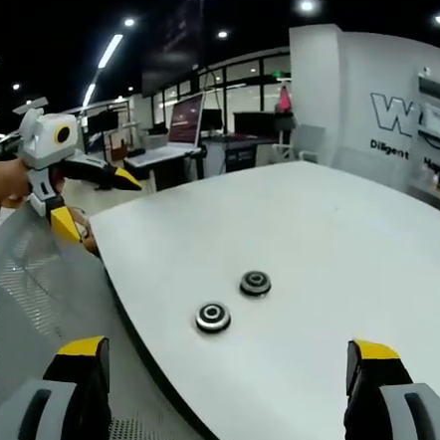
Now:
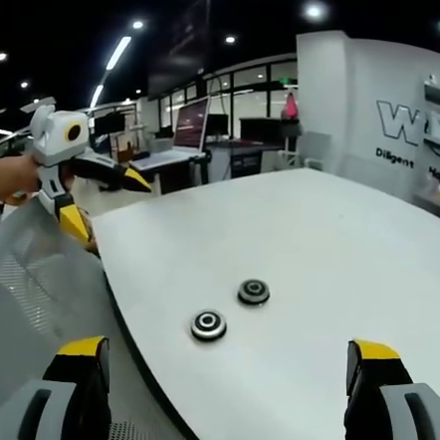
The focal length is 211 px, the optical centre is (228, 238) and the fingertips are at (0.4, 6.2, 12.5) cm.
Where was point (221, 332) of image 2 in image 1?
[225, 323]
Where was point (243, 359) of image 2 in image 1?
[248, 350]
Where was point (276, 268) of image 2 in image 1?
[275, 260]
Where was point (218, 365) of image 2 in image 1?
[223, 359]
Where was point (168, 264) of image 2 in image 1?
[169, 259]
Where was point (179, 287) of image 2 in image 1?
[181, 281]
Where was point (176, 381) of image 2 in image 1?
[183, 375]
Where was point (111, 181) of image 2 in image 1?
[102, 181]
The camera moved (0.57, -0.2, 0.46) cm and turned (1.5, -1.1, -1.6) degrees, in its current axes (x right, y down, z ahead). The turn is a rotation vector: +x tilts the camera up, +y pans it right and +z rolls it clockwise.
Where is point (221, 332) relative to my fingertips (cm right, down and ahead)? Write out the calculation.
Same point in image 1: (225, 323)
Lens distortion: small
Corrected for the turn = (225, 323) rotated by (-1.5, 1.1, 1.6) degrees = (227, 329)
Parallax in x = 227 - 221 = 6 px, too small to triangulate
Depth by eye: about 22.7 cm
Right of the camera: about -0.9 cm
Down from the camera: about 10.8 cm
Offset = (right, down, depth) - fingertips = (-0.9, 10.8, 22.7) - (0.4, 6.2, 12.5) = (-1.3, 4.6, 10.2) cm
Is that point where the fingertips would close? no
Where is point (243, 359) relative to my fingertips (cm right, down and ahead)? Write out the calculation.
Same point in image 1: (248, 350)
Lens distortion: too large to triangulate
Depth by eye: about 20.9 cm
Right of the camera: about 1.7 cm
Down from the camera: about 13.7 cm
Offset = (right, down, depth) - fingertips = (1.7, 13.7, 20.9) - (0.4, 6.2, 12.5) = (1.3, 7.5, 8.4) cm
Is that point where the fingertips would close? no
